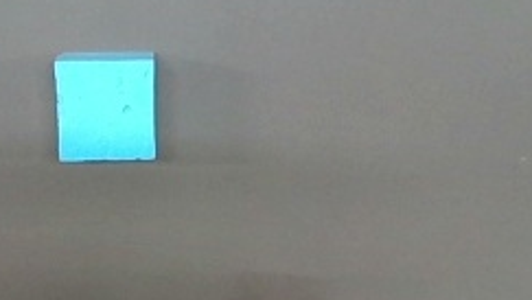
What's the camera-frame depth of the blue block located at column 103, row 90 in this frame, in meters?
Roughly 0.493 m from the viewpoint.

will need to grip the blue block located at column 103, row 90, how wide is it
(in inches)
I'd say 2.2 in.

